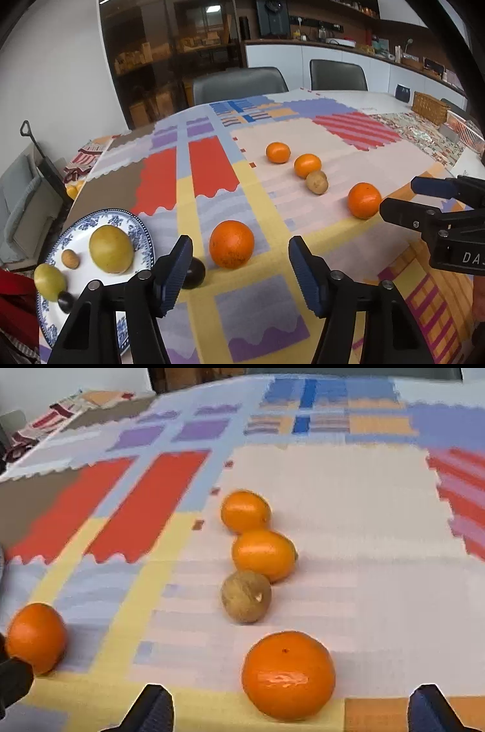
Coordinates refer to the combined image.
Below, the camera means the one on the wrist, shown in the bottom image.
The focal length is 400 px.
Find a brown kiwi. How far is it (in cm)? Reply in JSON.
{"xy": [246, 596], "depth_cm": 20.6}
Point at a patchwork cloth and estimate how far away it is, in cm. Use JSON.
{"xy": [415, 537], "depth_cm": 26.4}
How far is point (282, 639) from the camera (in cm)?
16.9
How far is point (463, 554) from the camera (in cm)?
24.8
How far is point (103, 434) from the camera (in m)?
0.489
